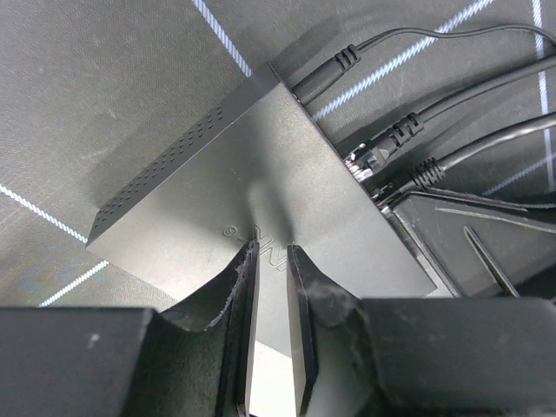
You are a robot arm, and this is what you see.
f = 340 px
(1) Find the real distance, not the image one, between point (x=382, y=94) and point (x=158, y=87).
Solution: 3.6 inches
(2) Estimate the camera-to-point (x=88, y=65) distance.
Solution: 4.6 inches
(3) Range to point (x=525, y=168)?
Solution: 7.4 inches
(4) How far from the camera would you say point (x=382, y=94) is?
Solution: 5.7 inches
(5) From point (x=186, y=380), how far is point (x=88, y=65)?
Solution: 4.5 inches
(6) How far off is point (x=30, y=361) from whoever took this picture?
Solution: 1.2 inches
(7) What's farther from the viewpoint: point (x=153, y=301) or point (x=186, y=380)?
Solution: Point (x=153, y=301)
